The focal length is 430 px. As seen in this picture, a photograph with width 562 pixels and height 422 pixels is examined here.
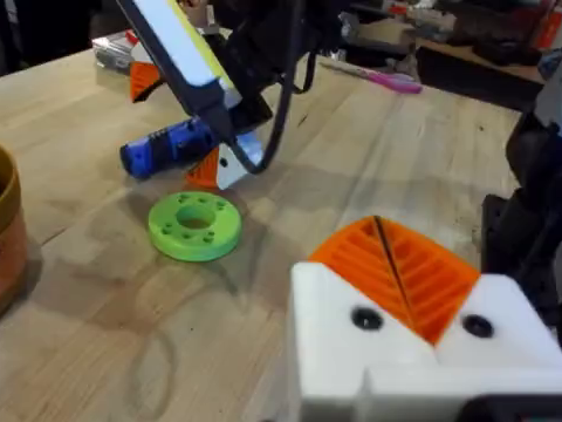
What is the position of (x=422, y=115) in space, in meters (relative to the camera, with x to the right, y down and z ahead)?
(0.248, -0.168, 0.758)

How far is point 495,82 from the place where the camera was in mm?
1734

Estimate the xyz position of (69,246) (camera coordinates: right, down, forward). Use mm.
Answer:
(-190, 32, 379)

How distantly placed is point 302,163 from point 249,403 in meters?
0.339

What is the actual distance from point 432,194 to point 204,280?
32.9cm

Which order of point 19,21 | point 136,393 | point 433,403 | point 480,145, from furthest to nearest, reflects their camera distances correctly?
point 19,21 → point 480,145 → point 136,393 → point 433,403

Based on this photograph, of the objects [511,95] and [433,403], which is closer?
[433,403]

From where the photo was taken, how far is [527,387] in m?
0.087

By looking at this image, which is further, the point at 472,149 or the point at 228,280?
the point at 472,149

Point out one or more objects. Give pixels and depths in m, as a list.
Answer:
- screwdriver (164, 149): 0.480 m
- green disc (194, 226): 0.423 m

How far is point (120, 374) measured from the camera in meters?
0.292

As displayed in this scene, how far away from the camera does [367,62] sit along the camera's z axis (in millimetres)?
1417

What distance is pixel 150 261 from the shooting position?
381mm

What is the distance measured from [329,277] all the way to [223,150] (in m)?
0.326

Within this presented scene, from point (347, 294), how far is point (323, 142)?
515mm

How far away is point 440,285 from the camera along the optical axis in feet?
0.418

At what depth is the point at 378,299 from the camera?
0.121 m

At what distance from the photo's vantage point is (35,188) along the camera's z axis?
1.432ft
